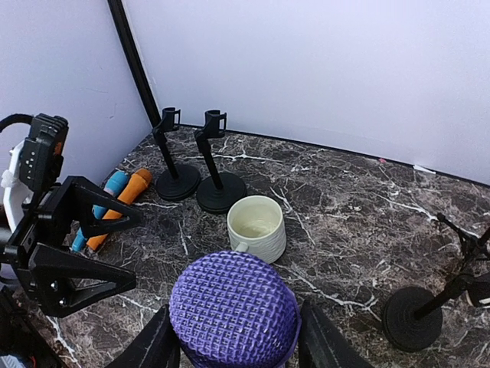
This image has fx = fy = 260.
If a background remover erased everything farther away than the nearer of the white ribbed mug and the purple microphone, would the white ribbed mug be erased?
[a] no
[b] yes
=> b
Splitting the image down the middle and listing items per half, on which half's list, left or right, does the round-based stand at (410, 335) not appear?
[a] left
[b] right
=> a
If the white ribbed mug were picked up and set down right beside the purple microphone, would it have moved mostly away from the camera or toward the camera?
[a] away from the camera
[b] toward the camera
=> b
